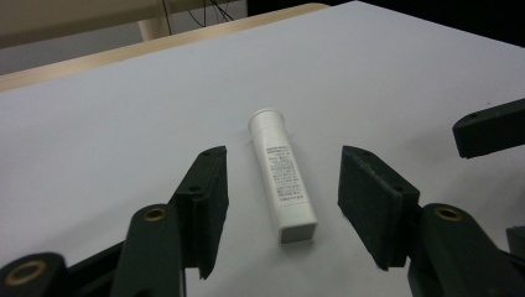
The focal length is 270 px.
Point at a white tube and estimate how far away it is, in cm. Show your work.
Pixel: (281, 177)
Edge pixels: (263, 180), (298, 171)
Size in the image = sqrt((298 - 263)**2 + (180 - 171)**2) = 36 px
Physical size ~ 2.0 cm
Distance = focal length * physical size / size in the image = 270 * 2.0 / 36 = 15.0 cm
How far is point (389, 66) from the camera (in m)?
0.293
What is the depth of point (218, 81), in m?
0.269
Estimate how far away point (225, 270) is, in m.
0.134
